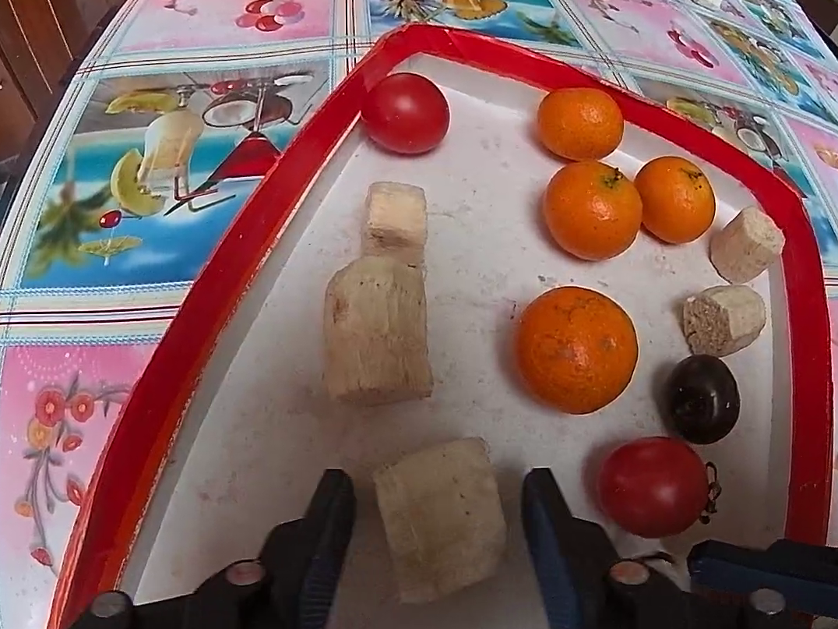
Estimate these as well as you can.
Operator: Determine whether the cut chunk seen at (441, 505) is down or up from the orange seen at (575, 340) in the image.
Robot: Down.
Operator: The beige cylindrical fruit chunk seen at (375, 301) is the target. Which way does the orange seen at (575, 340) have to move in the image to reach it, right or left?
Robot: Left.
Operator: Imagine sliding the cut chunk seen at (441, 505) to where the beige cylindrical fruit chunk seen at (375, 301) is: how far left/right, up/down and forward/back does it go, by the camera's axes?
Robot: 16 millimeters left, 47 millimeters up and 16 millimeters forward.
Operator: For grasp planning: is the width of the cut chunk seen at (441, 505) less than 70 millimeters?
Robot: Yep.
